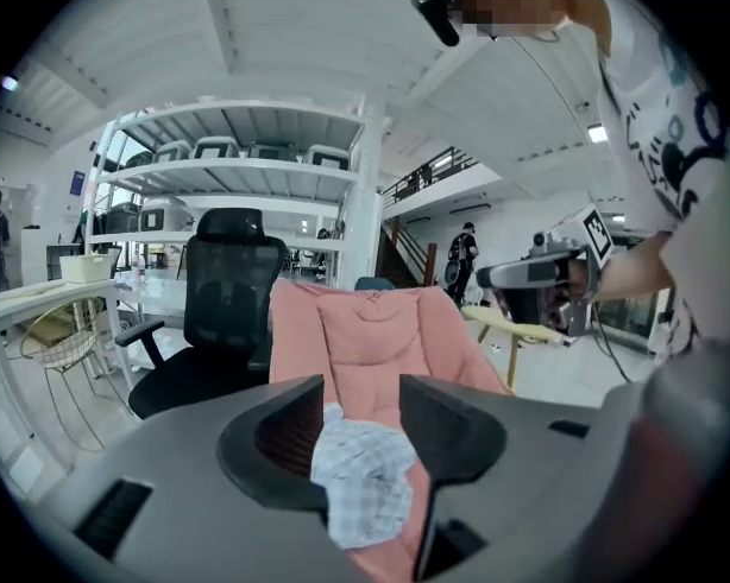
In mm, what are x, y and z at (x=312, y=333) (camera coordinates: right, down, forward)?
(-128, 101, 418)

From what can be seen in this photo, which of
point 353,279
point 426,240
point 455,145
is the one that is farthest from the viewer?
point 426,240

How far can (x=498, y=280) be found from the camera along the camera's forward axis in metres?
0.17

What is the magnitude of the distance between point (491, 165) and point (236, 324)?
342.0 cm

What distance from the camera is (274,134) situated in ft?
3.28

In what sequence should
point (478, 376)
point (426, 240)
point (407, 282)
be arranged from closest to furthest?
point (478, 376) < point (407, 282) < point (426, 240)

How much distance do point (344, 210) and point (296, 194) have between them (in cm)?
42.1

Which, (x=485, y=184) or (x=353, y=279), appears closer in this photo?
(x=353, y=279)

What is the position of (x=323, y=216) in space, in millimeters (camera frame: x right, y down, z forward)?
(-1557, -2861, 6431)

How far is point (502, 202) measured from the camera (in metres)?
3.35

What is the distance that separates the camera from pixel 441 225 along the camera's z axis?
515.5 centimetres

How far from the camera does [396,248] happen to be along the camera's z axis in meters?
5.68

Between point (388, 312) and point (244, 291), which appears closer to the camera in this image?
point (388, 312)

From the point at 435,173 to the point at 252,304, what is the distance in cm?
554.9

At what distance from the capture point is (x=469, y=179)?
293.5cm

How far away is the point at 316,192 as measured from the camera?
1.26 m

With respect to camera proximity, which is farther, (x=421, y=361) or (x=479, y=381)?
(x=421, y=361)

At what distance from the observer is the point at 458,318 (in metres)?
0.63

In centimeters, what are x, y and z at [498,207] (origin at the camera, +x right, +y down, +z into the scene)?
(316.4, -198.4, 344.5)

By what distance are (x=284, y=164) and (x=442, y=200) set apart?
4074mm

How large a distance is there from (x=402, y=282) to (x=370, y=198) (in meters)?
3.13

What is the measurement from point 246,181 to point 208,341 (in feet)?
3.47

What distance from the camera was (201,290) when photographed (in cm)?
67.8
